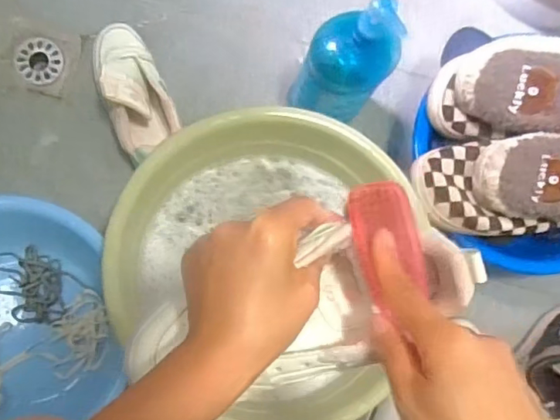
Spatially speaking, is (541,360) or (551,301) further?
(551,301)

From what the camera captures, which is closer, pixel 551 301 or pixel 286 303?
pixel 286 303

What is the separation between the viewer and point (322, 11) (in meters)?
0.89

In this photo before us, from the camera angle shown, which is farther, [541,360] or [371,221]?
[541,360]

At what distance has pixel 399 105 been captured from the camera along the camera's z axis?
882mm

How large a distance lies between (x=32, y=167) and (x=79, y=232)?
0.515ft

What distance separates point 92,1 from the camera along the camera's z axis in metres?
0.83

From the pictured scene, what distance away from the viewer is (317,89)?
73.8 cm

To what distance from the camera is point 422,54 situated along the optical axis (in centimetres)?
90.0

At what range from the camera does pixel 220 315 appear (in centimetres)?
28.3

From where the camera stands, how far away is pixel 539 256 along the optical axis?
807mm

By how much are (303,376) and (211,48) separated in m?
0.64

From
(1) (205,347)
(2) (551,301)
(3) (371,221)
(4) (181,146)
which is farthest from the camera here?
(2) (551,301)

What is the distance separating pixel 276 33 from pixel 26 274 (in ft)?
1.76

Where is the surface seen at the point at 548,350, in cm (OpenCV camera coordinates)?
(37.2, 20.2, 75.0)

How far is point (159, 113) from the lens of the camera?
76.4 centimetres

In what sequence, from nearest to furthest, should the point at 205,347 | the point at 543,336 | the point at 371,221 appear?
the point at 205,347, the point at 371,221, the point at 543,336

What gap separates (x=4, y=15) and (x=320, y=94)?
1.574 ft

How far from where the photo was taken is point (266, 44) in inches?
34.25

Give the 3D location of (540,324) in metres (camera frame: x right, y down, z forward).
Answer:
(0.394, 0.182, 0.825)

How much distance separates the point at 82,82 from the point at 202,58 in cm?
18.9

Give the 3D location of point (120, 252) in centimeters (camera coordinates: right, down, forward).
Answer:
(-19.3, 5.2, 60.0)
